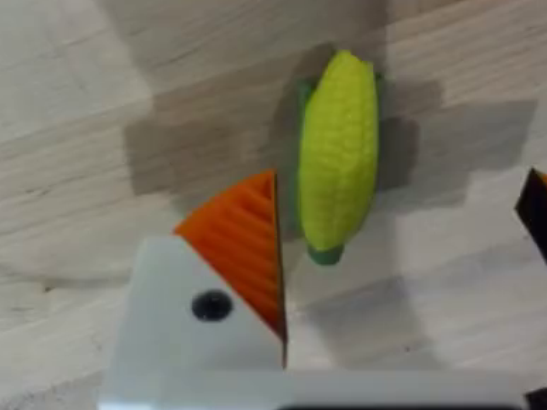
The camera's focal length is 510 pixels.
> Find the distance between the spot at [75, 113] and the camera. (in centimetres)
16.6
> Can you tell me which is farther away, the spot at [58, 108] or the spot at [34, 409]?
spot at [34, 409]
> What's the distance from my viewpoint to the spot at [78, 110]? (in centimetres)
16.5
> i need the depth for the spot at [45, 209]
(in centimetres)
18.4
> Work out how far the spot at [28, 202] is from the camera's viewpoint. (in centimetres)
18.2
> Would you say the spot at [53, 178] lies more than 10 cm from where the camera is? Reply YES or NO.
YES
